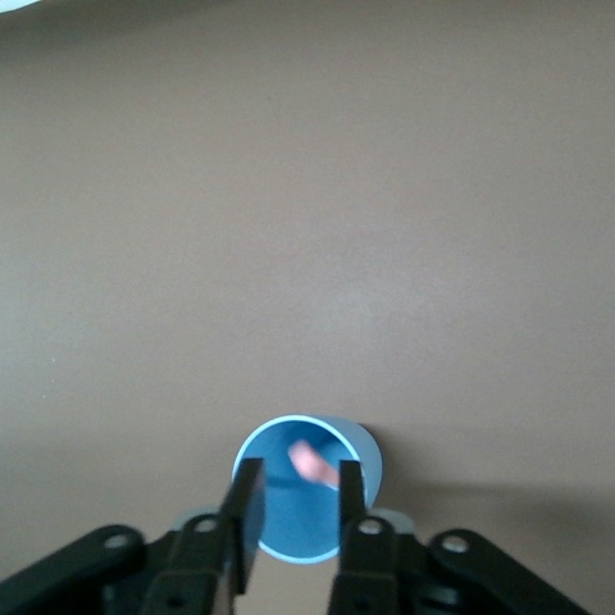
Q1. my fingertips and the blue cup, less than 7.1 cm apart?
1) No
2) Yes
A1. 1

